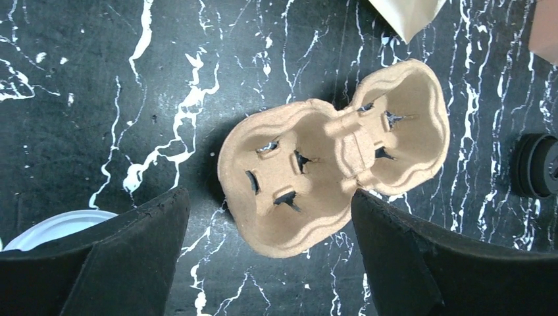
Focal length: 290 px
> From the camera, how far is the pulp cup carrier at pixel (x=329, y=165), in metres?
That's 0.226m.
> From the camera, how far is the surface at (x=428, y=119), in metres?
That's 0.257m.
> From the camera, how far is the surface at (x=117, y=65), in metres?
That's 0.191m.
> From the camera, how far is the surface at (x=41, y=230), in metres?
That's 0.169m.
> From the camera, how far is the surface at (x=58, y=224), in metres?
That's 0.174m.
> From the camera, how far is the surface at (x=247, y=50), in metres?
That's 0.225m.
